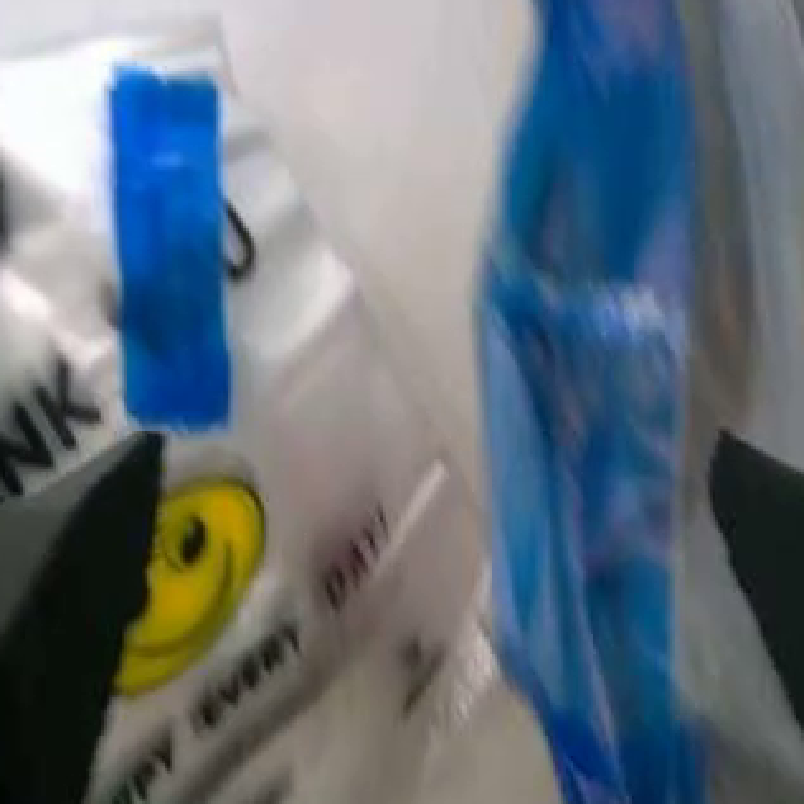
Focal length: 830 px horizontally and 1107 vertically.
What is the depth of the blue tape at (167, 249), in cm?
39.1
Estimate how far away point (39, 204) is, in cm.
38.9
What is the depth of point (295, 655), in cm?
43.0
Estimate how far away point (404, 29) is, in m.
0.577
